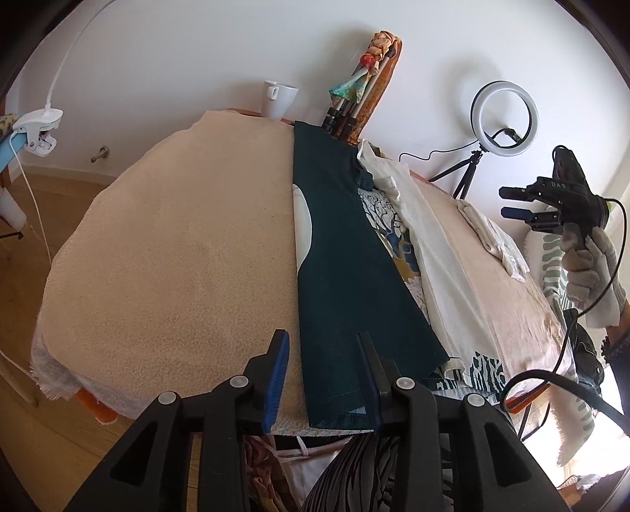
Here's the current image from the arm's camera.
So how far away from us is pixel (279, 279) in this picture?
189 millimetres or so.
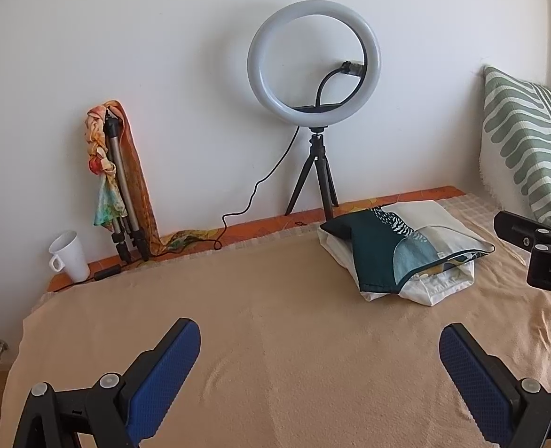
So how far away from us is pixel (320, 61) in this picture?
525 millimetres or so.
